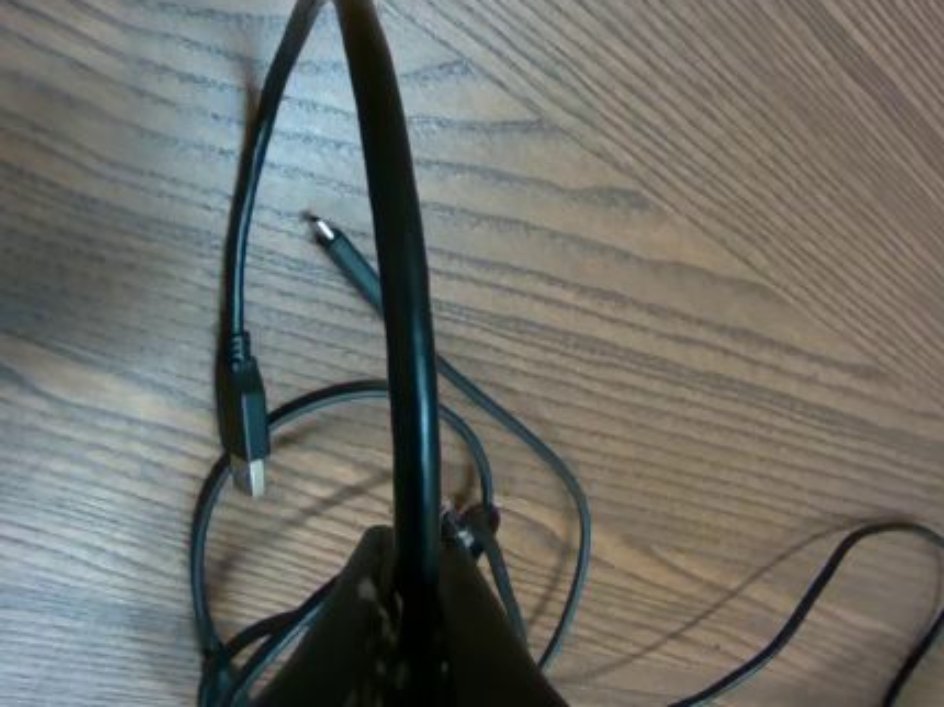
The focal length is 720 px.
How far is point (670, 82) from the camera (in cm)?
23.6
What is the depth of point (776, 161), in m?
0.267
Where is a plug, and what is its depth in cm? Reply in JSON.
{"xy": [242, 420], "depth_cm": 19.7}
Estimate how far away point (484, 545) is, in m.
0.256
